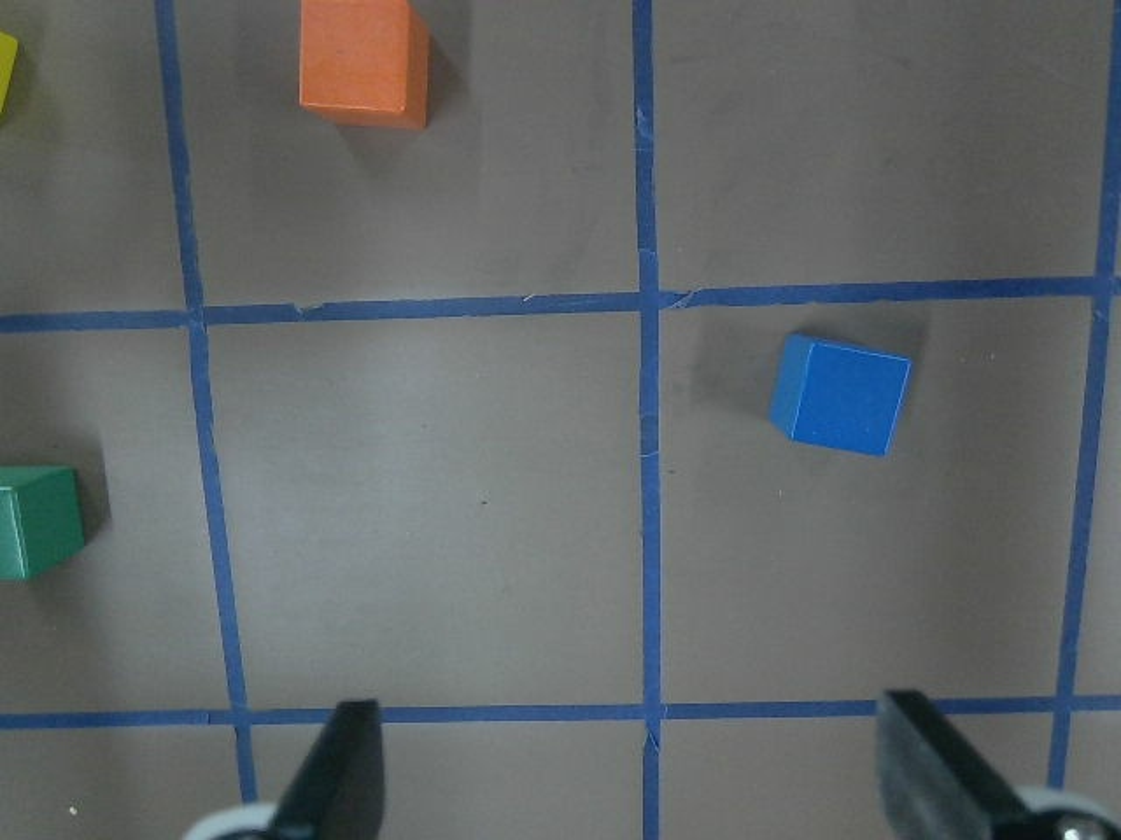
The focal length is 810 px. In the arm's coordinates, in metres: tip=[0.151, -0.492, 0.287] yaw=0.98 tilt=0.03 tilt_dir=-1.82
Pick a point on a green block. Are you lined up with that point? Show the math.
Green block: at (41, 520)
Going straight down, the gripper lands at: (604, 459)
Gap right in the image ≈ -0.300 m
Gap up in the image ≈ -0.022 m
Image right, in the arm's axes = (cos(yaw), sin(yaw)) = (cos(0.98), sin(0.98)) = (0.557, 0.830)
Image up, in the arm's axes = (-sin(yaw), cos(yaw)) = (-0.830, 0.557)
Move = gap right · image right + gap up · image up = -0.300 · (0.557, 0.830) + (-0.022) · (-0.830, 0.557) = (-0.149, -0.261) m
New position = tip + move = (0.151, -0.492) + (-0.149, -0.261) = (0.002, -0.753) m
Length of the move = √((-0.149)² + (-0.261)²) = 0.301 m
Lined up (within 0.02 m)? 0.301 ≥ 0.02, so no
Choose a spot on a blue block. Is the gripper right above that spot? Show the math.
Blue block: at (838, 392)
Going straight down, the gripper lands at: (604, 459)
Gap right in the image ≈ 0.112 m
Gap up in the image ≈ 0.039 m
Image right, in the arm's axes = (cos(yaw), sin(yaw)) = (cos(0.98), sin(0.98)) = (0.557, 0.830)
Image up, in the arm's axes = (-sin(yaw), cos(yaw)) = (-0.830, 0.557)
Move = gap right · image right + gap up · image up = 0.112 · (0.557, 0.830) + 0.039 · (-0.830, 0.557) = (0.030, 0.115) m
New position = tip + move = (0.151, -0.492) + (0.030, 0.115) = (0.181, -0.377) m
Length of the move = √(0.030² + 0.115²) = 0.119 m
Lined up (within 0.02 m)? 0.119 ≥ 0.02, so no
